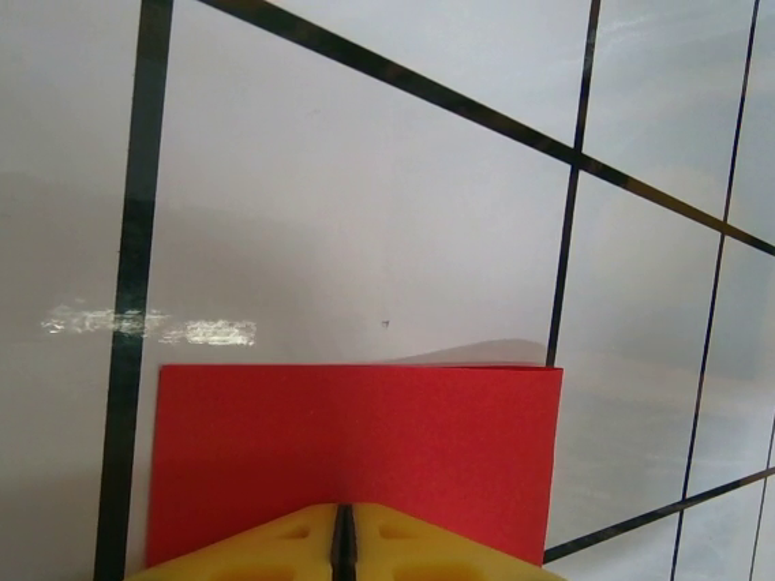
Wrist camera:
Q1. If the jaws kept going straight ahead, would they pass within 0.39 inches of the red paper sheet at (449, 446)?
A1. No

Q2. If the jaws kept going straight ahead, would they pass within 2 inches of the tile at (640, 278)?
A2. No

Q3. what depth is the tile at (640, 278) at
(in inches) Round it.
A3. 6

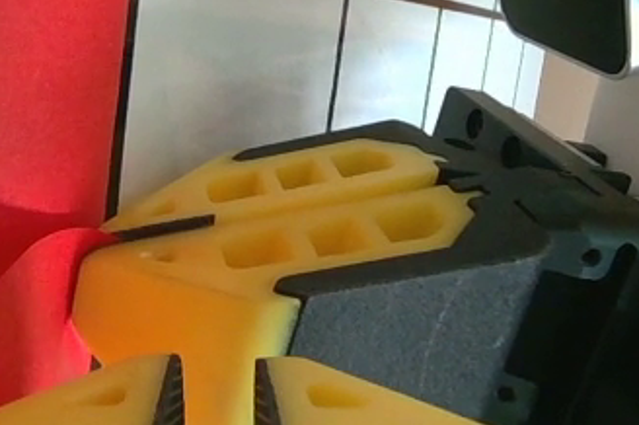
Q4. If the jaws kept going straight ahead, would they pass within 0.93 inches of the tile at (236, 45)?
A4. Yes

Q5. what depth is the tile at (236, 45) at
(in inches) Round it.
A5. 7

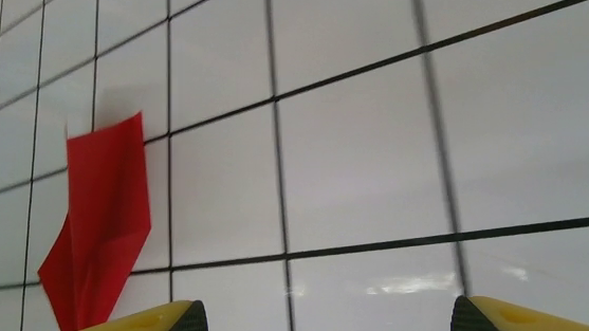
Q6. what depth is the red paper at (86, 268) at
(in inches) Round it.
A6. 12

